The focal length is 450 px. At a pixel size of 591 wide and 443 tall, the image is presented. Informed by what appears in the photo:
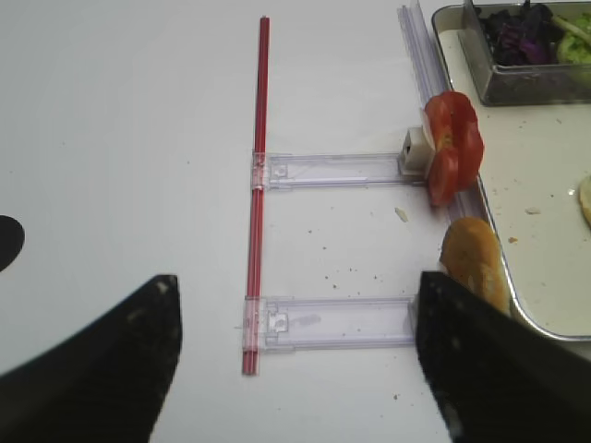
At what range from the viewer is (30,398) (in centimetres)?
6.4

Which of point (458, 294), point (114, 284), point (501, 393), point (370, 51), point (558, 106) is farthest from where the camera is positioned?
point (370, 51)

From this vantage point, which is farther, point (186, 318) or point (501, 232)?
point (501, 232)

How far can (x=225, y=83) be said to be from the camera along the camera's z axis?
47.6cm

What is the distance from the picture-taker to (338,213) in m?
0.384

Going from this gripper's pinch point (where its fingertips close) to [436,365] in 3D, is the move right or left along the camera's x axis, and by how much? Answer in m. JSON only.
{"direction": "right", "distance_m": 0.032}

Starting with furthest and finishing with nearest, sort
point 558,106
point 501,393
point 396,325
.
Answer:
1. point 558,106
2. point 396,325
3. point 501,393

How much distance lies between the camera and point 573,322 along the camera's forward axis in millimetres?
326

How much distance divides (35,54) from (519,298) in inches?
21.28

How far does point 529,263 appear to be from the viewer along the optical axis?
352mm

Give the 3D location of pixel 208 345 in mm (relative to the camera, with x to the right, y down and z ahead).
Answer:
(-64, 105, 327)

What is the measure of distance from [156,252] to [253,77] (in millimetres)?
215

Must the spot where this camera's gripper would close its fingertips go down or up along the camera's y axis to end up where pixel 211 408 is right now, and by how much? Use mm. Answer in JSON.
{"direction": "down", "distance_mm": 112}

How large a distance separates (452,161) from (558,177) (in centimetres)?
12.2

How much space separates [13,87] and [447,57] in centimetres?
46.1

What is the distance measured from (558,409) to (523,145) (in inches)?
15.84

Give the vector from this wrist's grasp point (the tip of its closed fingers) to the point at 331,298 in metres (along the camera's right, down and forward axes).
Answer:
(0.026, 0.047, 0.222)

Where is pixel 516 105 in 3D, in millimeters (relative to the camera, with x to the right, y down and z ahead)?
(213, -91, 442)

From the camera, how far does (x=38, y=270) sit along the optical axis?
36.4 centimetres

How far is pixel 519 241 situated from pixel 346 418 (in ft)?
0.632

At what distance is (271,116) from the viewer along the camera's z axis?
1.473 feet

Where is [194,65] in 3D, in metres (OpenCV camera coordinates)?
(-0.111, -0.146, 0.493)

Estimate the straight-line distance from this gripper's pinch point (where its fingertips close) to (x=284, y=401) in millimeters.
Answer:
213

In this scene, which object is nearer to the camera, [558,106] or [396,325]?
[396,325]

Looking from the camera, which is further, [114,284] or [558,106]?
[558,106]

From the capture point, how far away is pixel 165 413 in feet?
0.995

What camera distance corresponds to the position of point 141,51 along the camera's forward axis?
508mm
